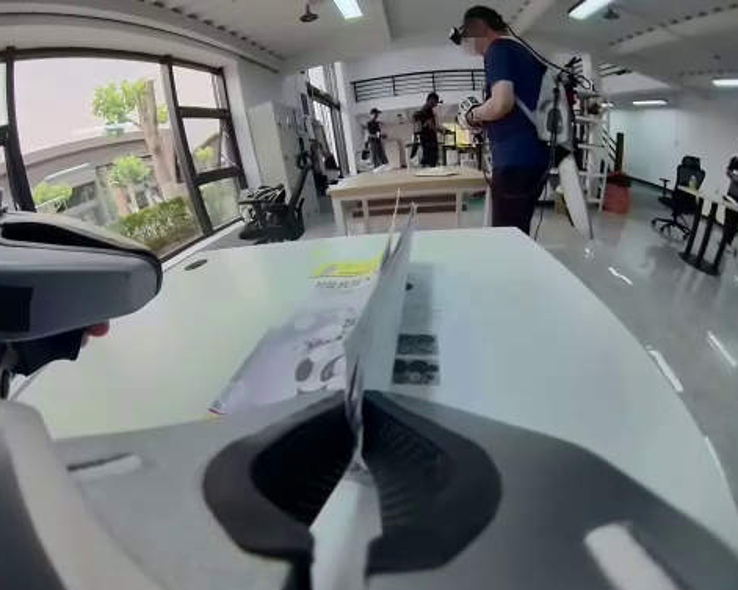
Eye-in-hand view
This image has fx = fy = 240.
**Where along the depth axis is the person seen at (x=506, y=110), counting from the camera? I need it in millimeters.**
737

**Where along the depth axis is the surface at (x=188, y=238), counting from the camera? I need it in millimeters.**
2251

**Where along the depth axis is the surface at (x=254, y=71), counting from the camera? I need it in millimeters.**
2281

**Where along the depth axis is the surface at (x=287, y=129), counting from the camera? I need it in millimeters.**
2689

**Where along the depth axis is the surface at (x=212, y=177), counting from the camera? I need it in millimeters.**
2330

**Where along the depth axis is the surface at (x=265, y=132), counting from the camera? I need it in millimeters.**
2473

